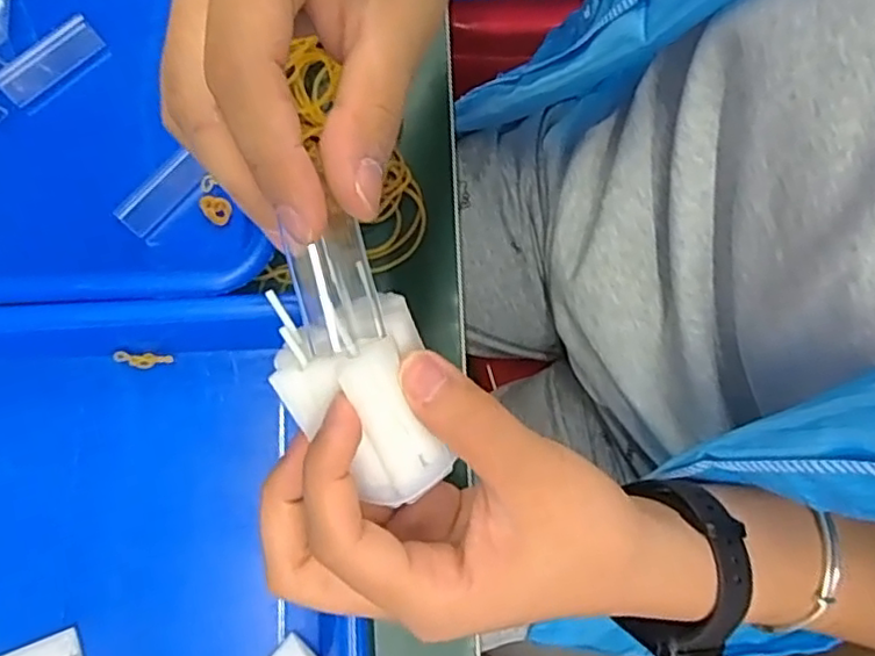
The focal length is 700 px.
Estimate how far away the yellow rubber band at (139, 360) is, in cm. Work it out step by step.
Edge pixels: (113, 359), (173, 362)
True size: about 2.7 cm
Size in pixels = sqrt((173 - 113)^2 + (362 - 359)^2) = 60 px
Distance from the camera = focal length * true size / size in pixels = 700 * 2.7 / 60 = 31.5 cm
